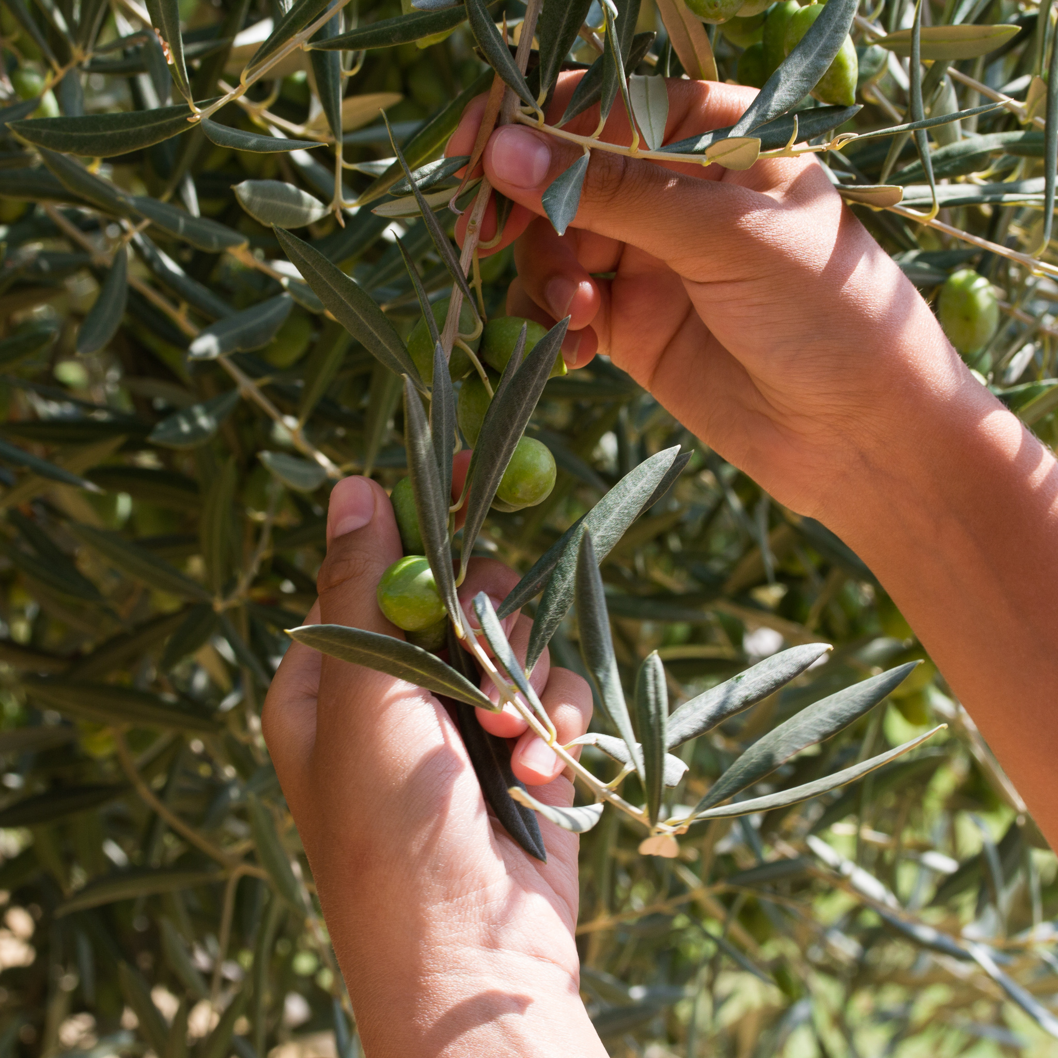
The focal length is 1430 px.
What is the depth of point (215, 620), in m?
0.61
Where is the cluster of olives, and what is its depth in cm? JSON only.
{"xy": [514, 486], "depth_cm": 40.9}
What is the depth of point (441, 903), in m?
0.39
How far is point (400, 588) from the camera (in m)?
0.39
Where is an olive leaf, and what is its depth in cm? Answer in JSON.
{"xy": [504, 428], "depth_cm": 36.0}
